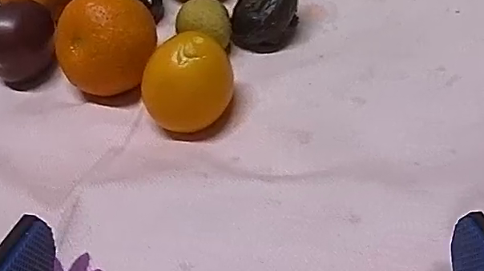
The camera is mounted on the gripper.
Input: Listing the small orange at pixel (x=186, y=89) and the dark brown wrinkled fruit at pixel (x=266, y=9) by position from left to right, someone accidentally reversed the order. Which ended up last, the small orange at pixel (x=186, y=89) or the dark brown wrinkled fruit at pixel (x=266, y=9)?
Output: The small orange.
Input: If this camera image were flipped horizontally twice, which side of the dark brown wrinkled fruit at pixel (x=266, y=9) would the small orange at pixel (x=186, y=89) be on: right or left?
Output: Left.
